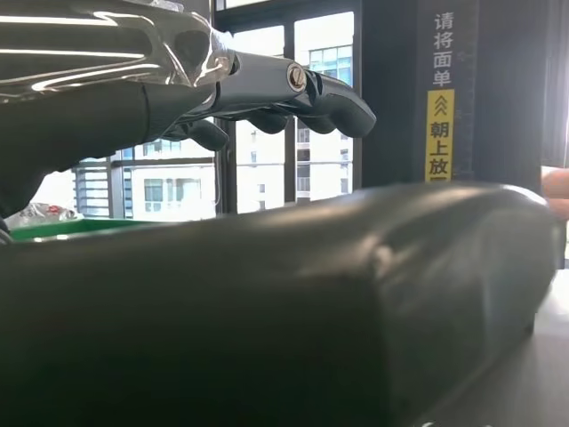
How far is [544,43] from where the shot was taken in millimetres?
287

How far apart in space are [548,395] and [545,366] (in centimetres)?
4.5

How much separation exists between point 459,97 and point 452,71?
0.022 metres

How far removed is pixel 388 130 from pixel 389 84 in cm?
3.9

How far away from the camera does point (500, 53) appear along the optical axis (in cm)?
29.9

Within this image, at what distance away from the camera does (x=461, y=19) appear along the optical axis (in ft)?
1.005

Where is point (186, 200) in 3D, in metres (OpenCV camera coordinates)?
(-0.682, -0.089, 2.643)

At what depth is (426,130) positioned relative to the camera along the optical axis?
0.330 meters

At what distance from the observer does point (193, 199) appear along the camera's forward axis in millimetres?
2627

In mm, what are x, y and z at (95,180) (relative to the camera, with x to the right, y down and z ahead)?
(-1354, -239, 2700)

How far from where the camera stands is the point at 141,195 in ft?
9.001

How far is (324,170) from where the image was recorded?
2.413 meters

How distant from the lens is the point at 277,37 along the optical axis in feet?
6.320

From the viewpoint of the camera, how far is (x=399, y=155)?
13.46 inches

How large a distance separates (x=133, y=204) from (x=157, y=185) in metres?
0.249

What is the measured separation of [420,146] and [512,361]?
180 mm

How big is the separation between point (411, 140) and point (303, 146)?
7.063ft

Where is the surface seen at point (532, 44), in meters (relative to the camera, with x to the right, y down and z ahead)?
(0.186, -0.126, 0.290)
